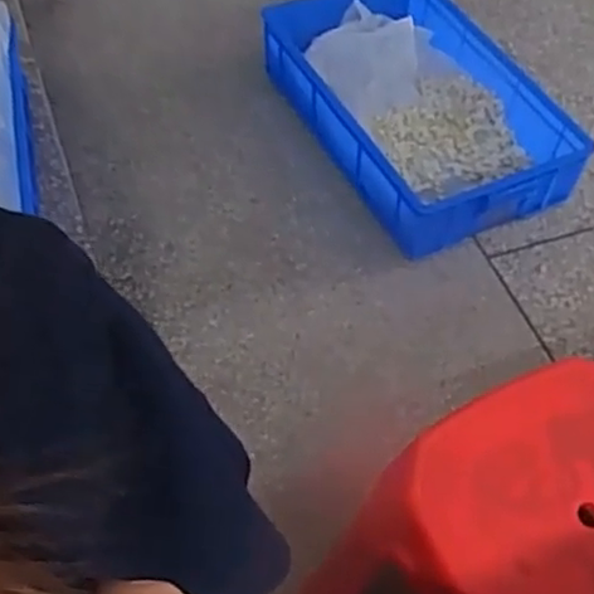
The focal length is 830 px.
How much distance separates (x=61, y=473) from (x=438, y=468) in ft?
2.052

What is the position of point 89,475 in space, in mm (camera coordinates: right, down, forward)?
(-52, 45, 208)

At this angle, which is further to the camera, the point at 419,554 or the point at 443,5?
the point at 443,5

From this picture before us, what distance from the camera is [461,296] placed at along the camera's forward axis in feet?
5.051

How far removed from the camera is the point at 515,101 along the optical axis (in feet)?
6.032

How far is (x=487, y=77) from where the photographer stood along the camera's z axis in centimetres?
189.9

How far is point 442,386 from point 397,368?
85 mm

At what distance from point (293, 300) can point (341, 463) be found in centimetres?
35.2

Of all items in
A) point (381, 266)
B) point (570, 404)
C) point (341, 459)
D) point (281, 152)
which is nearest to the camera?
point (570, 404)

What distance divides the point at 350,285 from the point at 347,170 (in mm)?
295

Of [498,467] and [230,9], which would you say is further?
[230,9]

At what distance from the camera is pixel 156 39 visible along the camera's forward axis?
2131 mm

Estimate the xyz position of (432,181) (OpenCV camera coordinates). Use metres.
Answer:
(0.288, -0.244, 1.761)

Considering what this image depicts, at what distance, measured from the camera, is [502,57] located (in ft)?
6.198

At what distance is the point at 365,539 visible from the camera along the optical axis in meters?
0.803

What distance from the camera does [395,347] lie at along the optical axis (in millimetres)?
1472

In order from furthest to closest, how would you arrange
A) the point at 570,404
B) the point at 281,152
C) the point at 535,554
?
the point at 281,152 → the point at 570,404 → the point at 535,554

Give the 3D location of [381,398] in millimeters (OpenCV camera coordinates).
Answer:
(145, 173, 1399)

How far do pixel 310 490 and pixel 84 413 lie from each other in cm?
110.8

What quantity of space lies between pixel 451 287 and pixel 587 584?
2.880 feet

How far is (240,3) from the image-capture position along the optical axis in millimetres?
2233

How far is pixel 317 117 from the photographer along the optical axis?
175.7cm

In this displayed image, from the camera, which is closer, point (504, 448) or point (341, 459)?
point (504, 448)
